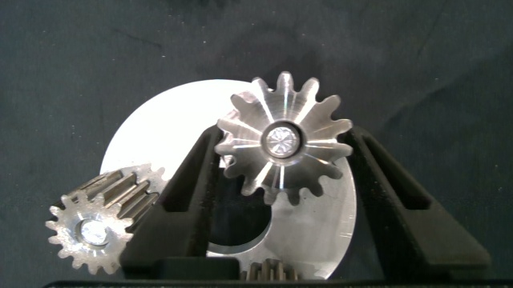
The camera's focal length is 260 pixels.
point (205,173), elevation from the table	4.7cm
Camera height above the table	13.2cm
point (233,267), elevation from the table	8.0cm
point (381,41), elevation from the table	0.0cm
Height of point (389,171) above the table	4.3cm
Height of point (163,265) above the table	8.0cm
